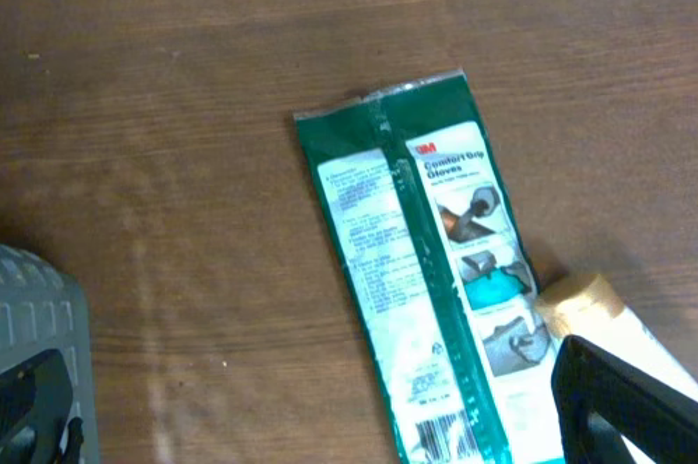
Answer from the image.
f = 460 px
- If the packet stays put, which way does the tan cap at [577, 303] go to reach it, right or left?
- Left
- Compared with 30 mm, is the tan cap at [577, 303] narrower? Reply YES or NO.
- NO
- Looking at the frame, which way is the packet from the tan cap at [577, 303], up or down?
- Up
